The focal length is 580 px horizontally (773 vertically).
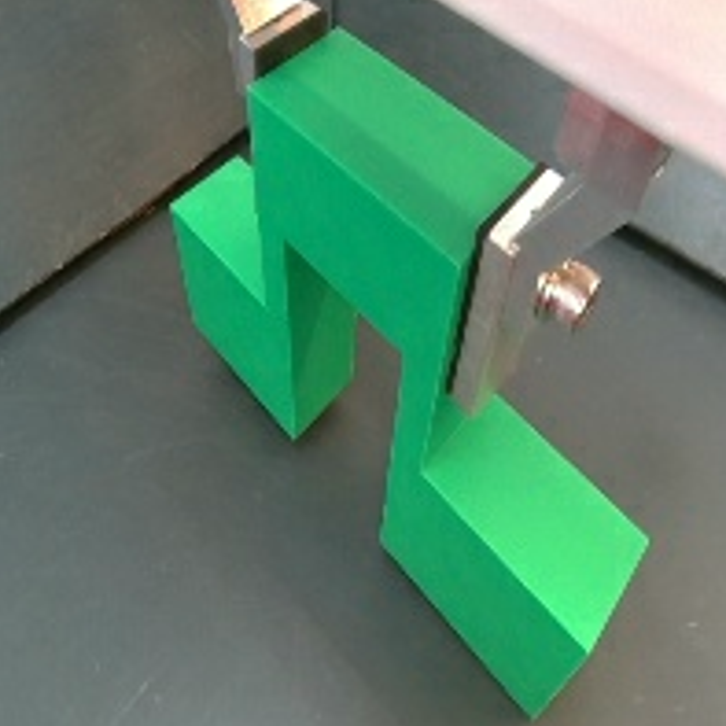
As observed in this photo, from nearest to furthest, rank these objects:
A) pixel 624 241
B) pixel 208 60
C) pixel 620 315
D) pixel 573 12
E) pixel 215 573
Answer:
1. pixel 573 12
2. pixel 215 573
3. pixel 620 315
4. pixel 624 241
5. pixel 208 60

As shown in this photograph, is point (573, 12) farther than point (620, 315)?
No

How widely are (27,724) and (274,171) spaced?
14.0cm

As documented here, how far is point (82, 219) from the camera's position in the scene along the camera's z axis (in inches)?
10.16

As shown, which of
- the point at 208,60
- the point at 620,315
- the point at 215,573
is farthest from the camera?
the point at 208,60

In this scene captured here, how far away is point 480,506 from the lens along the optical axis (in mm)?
159

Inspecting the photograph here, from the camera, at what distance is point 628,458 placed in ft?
0.692

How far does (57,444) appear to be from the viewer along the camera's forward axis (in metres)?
0.211

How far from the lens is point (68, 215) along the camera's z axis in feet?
0.836

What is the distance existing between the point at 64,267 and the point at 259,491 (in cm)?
13.6

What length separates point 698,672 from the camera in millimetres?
172

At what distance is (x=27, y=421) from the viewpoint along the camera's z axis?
0.217 metres

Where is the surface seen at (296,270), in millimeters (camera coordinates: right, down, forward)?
(-20, -21, 176)

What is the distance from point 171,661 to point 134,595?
0.022m

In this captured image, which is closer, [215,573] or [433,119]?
[433,119]

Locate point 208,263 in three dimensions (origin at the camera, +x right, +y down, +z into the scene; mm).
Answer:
(-56, -27, 209)

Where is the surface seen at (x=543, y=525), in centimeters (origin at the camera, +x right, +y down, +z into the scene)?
(4.9, 3.3, 15.7)

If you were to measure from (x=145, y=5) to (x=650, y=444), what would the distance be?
0.266m

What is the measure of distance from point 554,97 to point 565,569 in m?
0.189

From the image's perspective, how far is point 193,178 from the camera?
29.5 centimetres

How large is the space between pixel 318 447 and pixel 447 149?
0.104 m

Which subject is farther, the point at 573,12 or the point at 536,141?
the point at 536,141

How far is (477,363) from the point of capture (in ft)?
0.432
